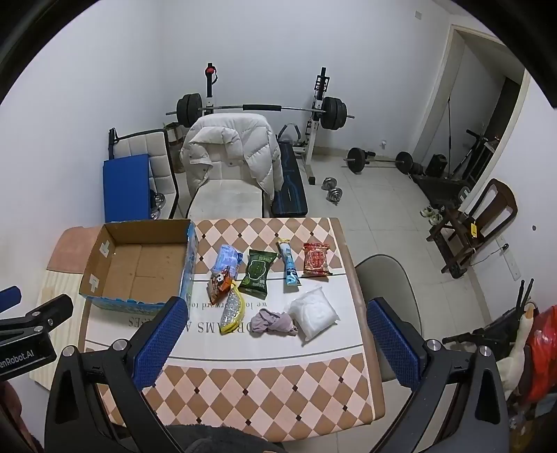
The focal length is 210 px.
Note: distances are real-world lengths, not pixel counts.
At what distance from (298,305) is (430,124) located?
2938mm

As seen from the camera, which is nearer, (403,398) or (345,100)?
(403,398)

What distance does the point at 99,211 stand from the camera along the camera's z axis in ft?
2.98

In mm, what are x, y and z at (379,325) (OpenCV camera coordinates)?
(54, 47, 97)

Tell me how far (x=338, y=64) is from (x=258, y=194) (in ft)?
5.43

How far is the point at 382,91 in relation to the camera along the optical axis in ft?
5.83

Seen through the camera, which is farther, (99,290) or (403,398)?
(403,398)

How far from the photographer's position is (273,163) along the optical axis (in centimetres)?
124.0

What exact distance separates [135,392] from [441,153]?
11.942ft

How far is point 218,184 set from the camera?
1295mm

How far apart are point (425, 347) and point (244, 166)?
1.30 meters

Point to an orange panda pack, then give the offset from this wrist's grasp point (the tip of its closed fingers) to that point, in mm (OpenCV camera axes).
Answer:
(219, 284), offset (-146, 85, 391)

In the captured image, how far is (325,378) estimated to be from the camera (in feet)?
1.45

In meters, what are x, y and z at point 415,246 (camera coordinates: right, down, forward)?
(1.263, 0.094, 1.676)

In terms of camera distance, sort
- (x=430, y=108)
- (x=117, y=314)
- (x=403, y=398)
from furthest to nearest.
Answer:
(x=430, y=108) > (x=403, y=398) > (x=117, y=314)

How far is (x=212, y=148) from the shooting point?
115.9 centimetres

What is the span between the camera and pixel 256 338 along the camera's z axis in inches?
19.67

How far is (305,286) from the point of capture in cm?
60.4
